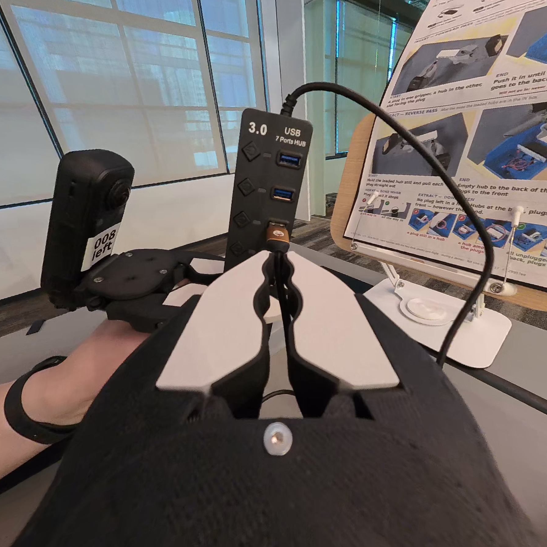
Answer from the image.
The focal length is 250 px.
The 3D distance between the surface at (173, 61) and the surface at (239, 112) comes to 3 feet.
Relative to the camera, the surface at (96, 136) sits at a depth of 7 feet.
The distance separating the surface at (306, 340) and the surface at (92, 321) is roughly 2 feet.
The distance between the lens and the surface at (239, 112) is 10 feet.
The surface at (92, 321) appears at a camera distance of 2 feet.
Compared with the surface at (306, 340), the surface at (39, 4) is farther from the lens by 6 feet.
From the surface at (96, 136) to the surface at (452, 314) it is 10 feet.
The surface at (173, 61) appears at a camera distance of 8 feet.
